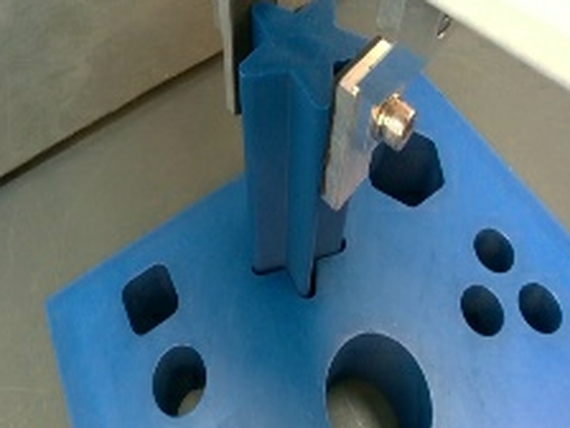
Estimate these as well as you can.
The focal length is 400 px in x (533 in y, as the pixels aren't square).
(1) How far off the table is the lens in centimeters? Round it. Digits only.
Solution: 21
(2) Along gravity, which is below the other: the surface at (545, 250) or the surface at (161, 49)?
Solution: surface at (161, 49)
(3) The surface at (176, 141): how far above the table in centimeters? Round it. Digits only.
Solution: 0
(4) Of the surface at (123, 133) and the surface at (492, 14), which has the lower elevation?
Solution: surface at (123, 133)
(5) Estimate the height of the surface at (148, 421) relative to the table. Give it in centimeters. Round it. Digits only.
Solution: 5
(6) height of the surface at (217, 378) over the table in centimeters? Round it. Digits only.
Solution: 5
